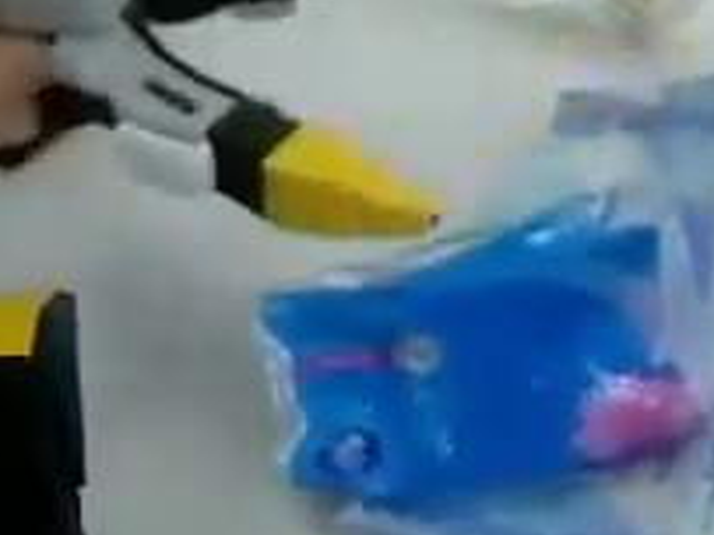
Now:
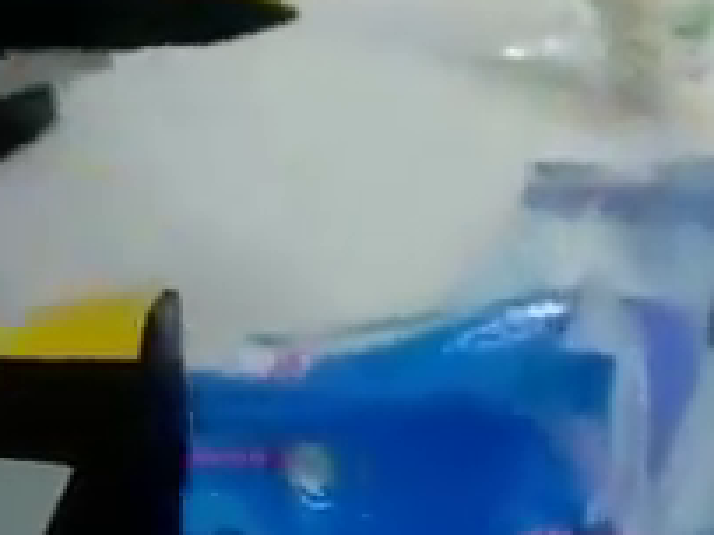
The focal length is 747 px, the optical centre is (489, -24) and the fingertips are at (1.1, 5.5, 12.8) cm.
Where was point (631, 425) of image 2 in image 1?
[678, 283]
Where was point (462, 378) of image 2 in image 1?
[533, 266]
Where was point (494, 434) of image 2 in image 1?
[566, 308]
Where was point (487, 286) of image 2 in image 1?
[530, 197]
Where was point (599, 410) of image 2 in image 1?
[650, 273]
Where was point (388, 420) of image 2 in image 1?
[477, 308]
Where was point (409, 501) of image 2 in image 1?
[503, 374]
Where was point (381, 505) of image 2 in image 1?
[480, 380]
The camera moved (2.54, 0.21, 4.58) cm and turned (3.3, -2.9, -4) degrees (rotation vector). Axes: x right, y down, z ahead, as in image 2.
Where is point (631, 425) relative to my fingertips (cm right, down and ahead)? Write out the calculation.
In image 1: (678, 283)
Lens distortion: too large to triangulate
Depth ≈ 14.4 cm
Right of the camera ≈ 3.2 cm
Down from the camera ≈ 10.1 cm
Offset = (right, down, depth) - fingertips = (3.2, 10.1, 14.4) - (1.1, 5.5, 12.8) = (2.1, 4.6, 1.6) cm
If I closed now, would that point be between the fingertips? no
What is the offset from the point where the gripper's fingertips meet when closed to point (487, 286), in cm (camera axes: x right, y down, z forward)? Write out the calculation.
In image 1: (530, 197)
Lens distortion: large, but it mostly cancels out here
With the camera's turn undone = (530, 197) rotated by (-3.3, 2.9, 4) degrees = (552, 249)
Parallax in x = 552 - 487 = 65 px
Pixels from centre = 552 - 489 = 63 px
Depth = (focal length * move right - pixels from centre * move ahead) / parallax = (747 * 2.54 - 63 * 4.58) / 65 = (1897.38 - 288.54) / 65 = 1608.84 / 65 = 24.8 cm
Right of the camera ≈ -0.1 cm
Down from the camera ≈ 11.0 cm
Offset = (right, down, depth) - fingertips = (-0.1, 11.0, 24.8) - (1.1, 5.5, 12.8) = (-1.2, 5.5, 12.0) cm
If I closed now, would that point be between the fingertips? no
